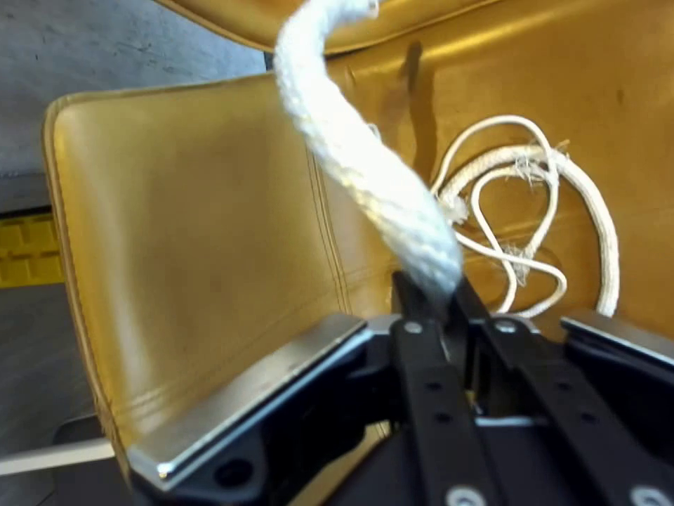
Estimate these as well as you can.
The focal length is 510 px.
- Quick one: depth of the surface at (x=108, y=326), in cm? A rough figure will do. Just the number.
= 28
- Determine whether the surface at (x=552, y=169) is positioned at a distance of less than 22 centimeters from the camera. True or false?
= false
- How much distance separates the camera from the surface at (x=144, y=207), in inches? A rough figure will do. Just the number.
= 12
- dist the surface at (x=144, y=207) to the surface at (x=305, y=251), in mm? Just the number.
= 185
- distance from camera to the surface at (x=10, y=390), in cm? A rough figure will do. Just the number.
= 124
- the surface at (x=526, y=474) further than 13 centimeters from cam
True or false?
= false
